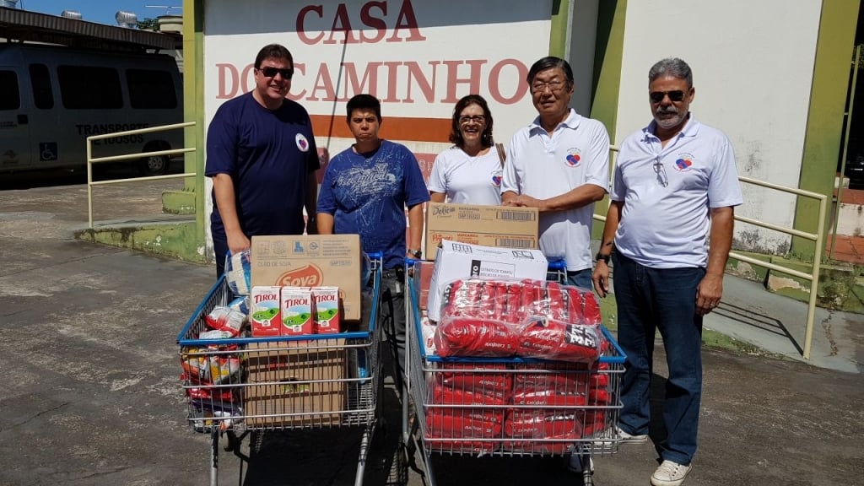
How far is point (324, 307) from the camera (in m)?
2.795
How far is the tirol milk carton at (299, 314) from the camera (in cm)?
272.7
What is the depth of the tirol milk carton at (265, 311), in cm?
271.9
